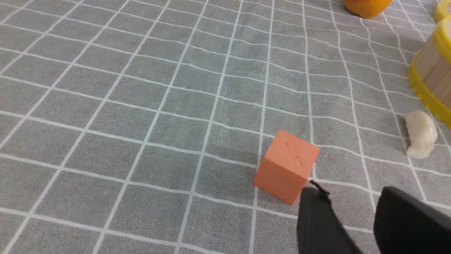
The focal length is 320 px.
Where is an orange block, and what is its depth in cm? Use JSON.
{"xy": [287, 165], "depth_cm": 22.6}
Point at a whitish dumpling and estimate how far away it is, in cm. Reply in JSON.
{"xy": [419, 133], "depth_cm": 31.0}
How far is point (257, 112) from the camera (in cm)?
31.5
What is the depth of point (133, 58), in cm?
33.7
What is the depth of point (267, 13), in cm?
46.9
